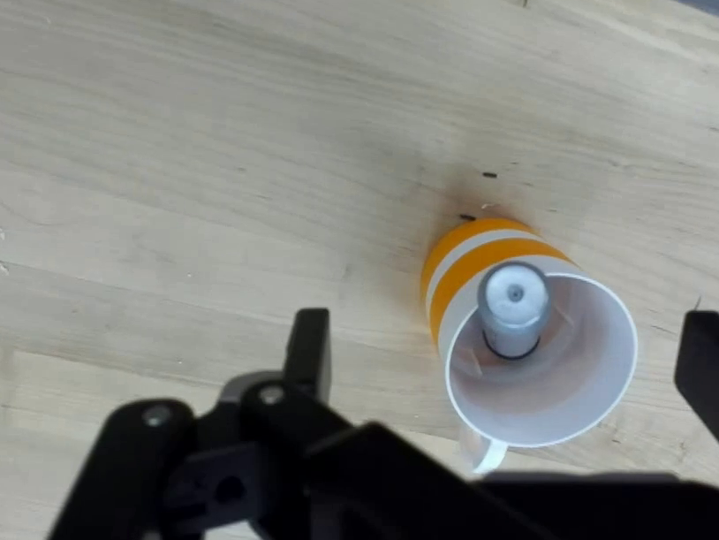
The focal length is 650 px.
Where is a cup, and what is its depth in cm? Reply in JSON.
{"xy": [558, 402], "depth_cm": 26.5}
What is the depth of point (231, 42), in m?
0.266
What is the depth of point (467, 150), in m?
0.291
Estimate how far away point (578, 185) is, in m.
0.302
